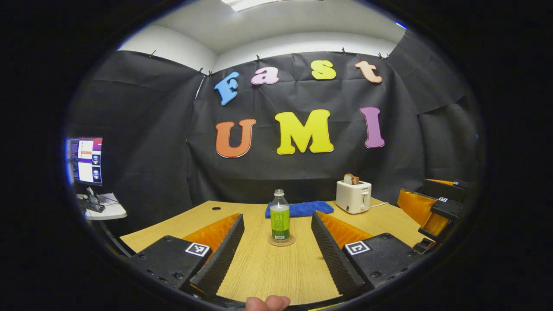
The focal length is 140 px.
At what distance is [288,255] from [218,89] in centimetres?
129.5

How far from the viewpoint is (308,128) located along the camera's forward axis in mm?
764

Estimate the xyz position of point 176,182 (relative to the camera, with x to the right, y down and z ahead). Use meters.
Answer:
(-0.662, 0.172, 0.729)

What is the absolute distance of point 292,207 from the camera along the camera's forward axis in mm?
624

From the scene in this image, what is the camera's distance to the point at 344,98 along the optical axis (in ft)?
2.414

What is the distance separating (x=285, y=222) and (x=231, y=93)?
105.0 centimetres

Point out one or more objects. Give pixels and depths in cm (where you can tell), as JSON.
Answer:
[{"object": "blue cloth", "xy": [300, 208], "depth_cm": 60.9}, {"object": "clear water bottle", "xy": [280, 216]}, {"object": "white toaster", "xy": [353, 195], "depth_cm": 51.1}, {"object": "round coaster", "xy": [281, 240], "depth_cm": 34.8}, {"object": "monitor", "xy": [85, 160]}]

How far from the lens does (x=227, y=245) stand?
0.279ft

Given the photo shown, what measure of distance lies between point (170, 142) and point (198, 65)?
974 millimetres

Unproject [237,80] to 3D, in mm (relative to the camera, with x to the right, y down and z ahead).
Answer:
(-319, -745, 947)

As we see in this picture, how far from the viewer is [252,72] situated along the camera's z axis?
92.8 cm

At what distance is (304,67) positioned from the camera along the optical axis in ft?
2.694

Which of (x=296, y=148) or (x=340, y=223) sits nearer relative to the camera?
(x=340, y=223)

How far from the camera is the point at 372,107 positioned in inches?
26.94

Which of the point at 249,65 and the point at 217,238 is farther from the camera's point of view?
the point at 249,65

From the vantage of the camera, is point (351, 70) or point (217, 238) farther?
point (351, 70)

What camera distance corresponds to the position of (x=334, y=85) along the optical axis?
75.4 cm

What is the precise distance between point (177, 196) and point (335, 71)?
149.7cm
